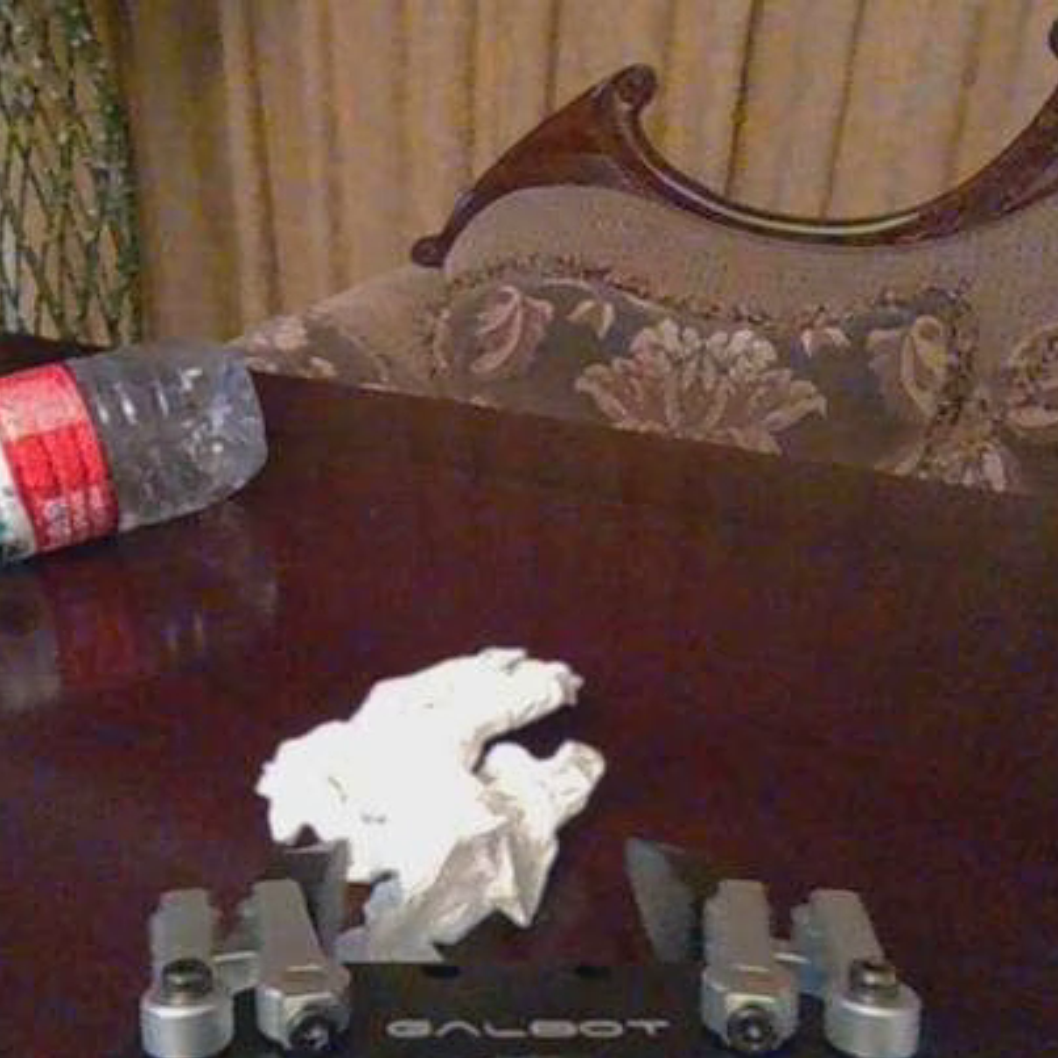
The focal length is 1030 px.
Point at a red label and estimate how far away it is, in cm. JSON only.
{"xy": [38, 408], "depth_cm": 33.9}
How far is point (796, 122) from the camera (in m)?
1.860
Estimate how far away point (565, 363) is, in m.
1.381
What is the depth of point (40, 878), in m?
0.242
